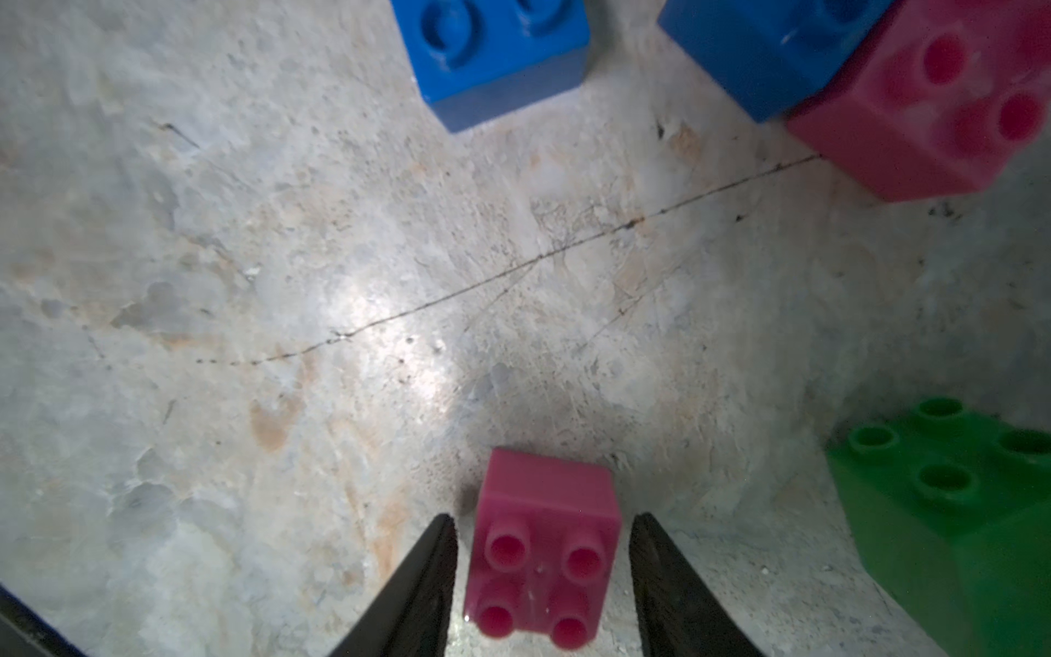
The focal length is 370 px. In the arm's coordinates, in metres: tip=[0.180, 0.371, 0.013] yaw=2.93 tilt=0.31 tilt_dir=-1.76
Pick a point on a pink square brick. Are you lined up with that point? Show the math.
Pink square brick: at (546, 546)
Going straight down, the gripper lands at: (537, 535)
Offset right in the picture: about 0.002 m
Offset up in the picture: about 0.006 m (as if seen from straight overhead; perspective puts the point's pixel below the landing spot)
Picture right, in the arm's axes = (cos(yaw), sin(yaw)) = (cos(2.93), sin(2.93)) = (-0.978, 0.210)
Picture up, in the arm's axes = (-sin(yaw), cos(yaw)) = (-0.210, -0.978)
Move = offset right * picture right + offset up * picture up = 0.002 * (-0.978, 0.210) + 0.006 * (-0.210, -0.978) = (-0.003, -0.005) m
New position = tip + move = (0.180, 0.371) + (-0.003, -0.005) = (0.177, 0.366) m
Length of the move = sqrt((-0.003)^2 + (-0.005)^2) = 0.006 m
Lined up (within 0.02 m)? 0.006 < 0.02, so yes
